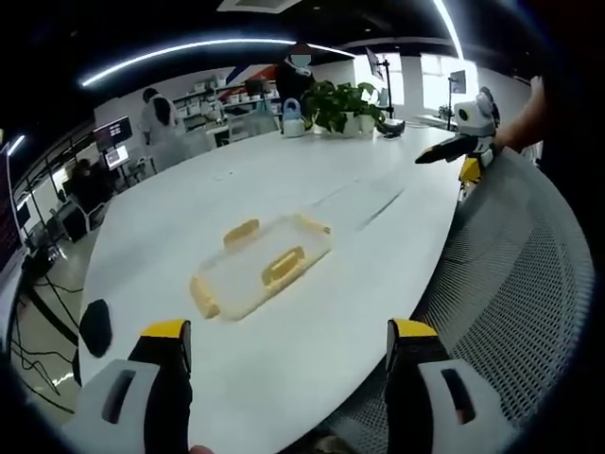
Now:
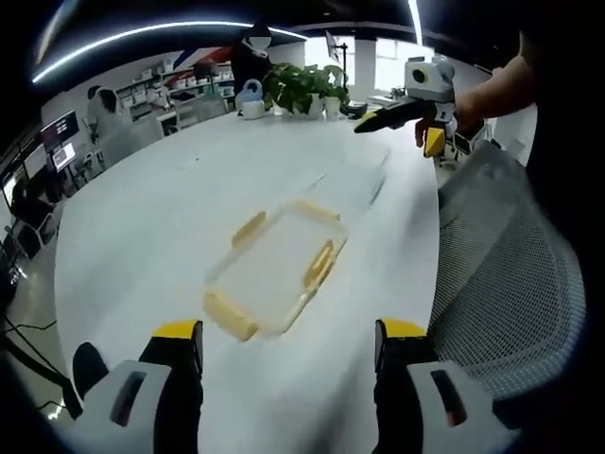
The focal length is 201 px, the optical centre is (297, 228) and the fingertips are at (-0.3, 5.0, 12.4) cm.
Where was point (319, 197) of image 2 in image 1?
[320, 212]
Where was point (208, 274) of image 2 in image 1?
[202, 266]
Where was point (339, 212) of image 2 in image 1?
[330, 226]
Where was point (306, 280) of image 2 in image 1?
[265, 278]
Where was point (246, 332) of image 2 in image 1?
[208, 310]
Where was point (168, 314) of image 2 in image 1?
[164, 295]
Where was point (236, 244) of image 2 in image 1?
[227, 244]
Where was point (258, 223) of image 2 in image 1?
[251, 230]
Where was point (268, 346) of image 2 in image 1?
[226, 327]
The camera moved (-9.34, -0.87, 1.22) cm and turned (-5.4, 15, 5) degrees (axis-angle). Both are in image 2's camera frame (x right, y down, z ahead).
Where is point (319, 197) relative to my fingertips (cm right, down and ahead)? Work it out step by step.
Same point in image 1: (320, 212)
Lens distortion: small
Without the rotation = (320, 212) rotated by (5.4, -15, -5) degrees = (265, 193)
Disparity in x = 265 - 319 = -54 px
Pixels from centre = 265 - 297 = -32 px
Depth = (focal length * move right - pixels from centre * move ahead) / disparity = (201 * (-9.34) - (-32) * 1.22) / (-54) = (-1877.34 - (-39.04)) / (-54) = -1838.3 / (-54) = 34.0 cm
Right of the camera ≈ 3.8 cm
Down from the camera ≈ -5.4 cm
From the fingertips = (right, down, depth) - fingertips = (3.8, -5.4, 34.0) - (-0.3, 5.0, 12.4) = (4.1, -10.4, 21.6) cm
Would closing now pinch that exact spot? no
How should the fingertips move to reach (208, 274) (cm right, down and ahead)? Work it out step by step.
Same point in image 1: (202, 266)
Lens distortion: small
Without the rotation = (202, 266) rotated by (5.4, -15, -5) degrees = (133, 264)
Disparity in x = 133 - 208 = -75 px
Pixels from centre = 133 - 297 = -164 px
Depth = (focal length * move right - pixels from centre * move ahead) / disparity = (201 * (-9.34) - (-164) * 1.22) / (-75) = (-1877.34 - (-200.08)) / (-75) = -1677.26 / (-75) = 22.4 cm
Right of the camera ≈ -10.9 cm
Down from the camera ≈ 5.6 cm
From the fingertips = (right, down, depth) - fingertips = (-10.9, 5.6, 22.4) - (-0.3, 5.0, 12.4) = (-10.6, 0.6, 10.0) cm
Would closing now pinch that exact spot? no
